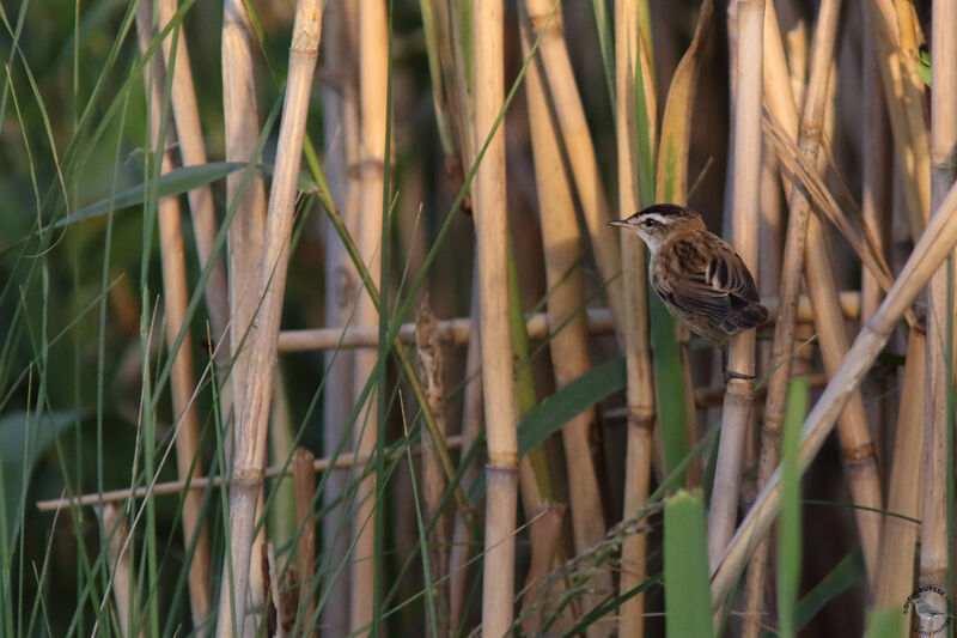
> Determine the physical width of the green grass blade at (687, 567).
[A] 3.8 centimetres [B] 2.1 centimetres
[B]
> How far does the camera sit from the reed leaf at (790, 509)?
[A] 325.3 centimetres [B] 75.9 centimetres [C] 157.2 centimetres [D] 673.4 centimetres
[B]
